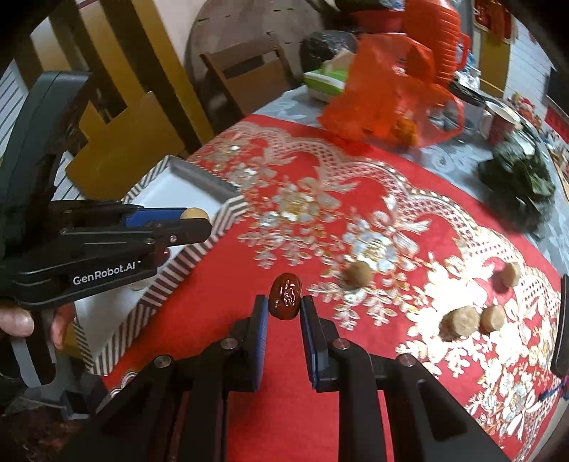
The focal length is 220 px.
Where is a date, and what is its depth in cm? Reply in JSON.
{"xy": [285, 296], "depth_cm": 11.4}
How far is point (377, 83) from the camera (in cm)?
19.9
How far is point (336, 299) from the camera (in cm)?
20.0
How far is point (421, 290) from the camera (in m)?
0.183
